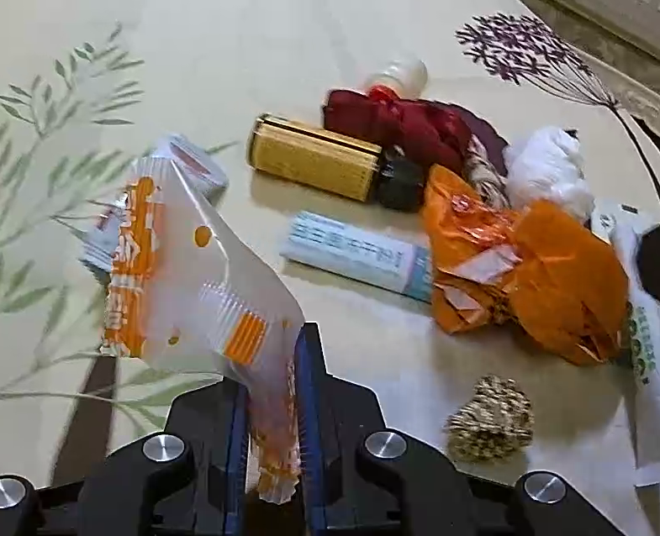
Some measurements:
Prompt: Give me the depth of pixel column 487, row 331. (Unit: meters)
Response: 0.178

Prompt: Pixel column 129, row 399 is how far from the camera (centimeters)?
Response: 14.6

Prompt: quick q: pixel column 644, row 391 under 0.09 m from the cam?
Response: nope

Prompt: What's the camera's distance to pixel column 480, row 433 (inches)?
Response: 5.6

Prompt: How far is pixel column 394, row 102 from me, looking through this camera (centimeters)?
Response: 21.3

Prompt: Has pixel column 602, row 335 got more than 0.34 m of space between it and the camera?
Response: nope

